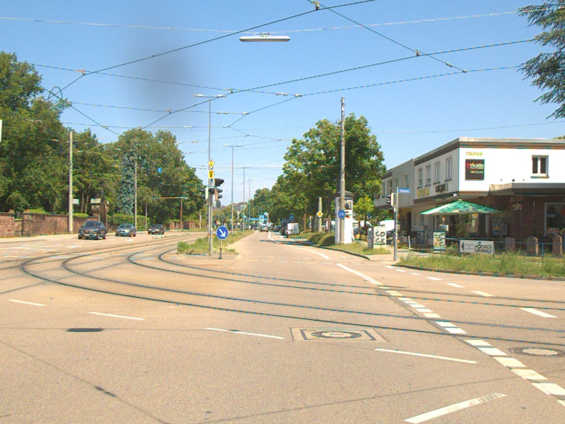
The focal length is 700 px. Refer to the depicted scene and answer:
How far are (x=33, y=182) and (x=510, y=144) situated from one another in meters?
54.6

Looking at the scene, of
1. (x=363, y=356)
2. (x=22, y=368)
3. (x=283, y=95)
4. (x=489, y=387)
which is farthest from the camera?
(x=283, y=95)

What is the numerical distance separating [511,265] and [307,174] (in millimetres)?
36530

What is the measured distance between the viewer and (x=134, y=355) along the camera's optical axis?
7707 millimetres

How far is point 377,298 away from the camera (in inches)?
584

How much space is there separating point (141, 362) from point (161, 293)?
813cm

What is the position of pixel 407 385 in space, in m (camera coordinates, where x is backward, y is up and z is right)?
(-6.43, -1.53, 1.15)

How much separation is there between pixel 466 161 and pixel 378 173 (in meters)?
16.6

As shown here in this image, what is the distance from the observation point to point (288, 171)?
67.7m

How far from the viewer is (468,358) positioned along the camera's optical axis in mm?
7876

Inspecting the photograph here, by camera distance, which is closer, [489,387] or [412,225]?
[489,387]

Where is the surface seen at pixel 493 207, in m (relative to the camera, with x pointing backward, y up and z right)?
(-45.41, 0.27, 13.73)

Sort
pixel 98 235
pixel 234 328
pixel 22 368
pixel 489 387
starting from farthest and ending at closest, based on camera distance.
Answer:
pixel 98 235 → pixel 234 328 → pixel 22 368 → pixel 489 387

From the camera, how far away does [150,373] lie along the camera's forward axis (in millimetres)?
6750

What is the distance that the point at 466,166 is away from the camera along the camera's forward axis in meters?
45.4

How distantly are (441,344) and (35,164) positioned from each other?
7761 centimetres

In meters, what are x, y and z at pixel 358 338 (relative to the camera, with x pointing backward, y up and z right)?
(-9.25, -1.59, 1.01)

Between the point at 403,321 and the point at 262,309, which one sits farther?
the point at 262,309

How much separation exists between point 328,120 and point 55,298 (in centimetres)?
5617

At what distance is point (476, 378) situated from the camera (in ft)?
22.7

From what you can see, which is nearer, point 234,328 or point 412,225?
point 234,328

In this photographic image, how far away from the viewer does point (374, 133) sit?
58.4 metres

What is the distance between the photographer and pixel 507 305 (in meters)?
14.0
